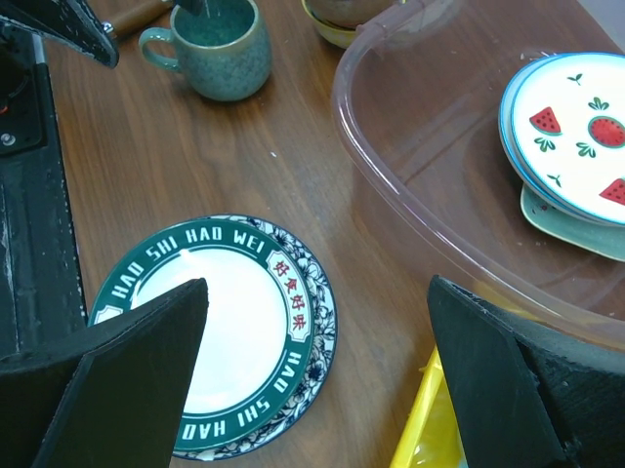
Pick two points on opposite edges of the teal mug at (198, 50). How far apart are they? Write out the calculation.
Actual span: about 14.4 cm
Edge pixels: (142, 50), (270, 50)
Span in pixels = 270 - 142 = 128 px
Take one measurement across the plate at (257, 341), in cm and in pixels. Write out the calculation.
Actual span: about 19.7 cm
Edge pixels: (158, 233), (278, 411)
Span in pixels = sqrt((278 - 158)^2 + (411 - 233)^2) = 215 px
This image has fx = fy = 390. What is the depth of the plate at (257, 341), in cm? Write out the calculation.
Depth = focal length * actual span / span in pixels = 390 * 19.7 / 215 = 35.7 cm
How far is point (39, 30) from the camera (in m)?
0.21
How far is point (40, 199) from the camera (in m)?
0.41
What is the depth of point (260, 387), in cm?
32.5
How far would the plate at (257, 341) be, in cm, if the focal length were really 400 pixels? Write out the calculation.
Depth = focal length * actual span / span in pixels = 400 * 19.7 / 215 = 36.7 cm
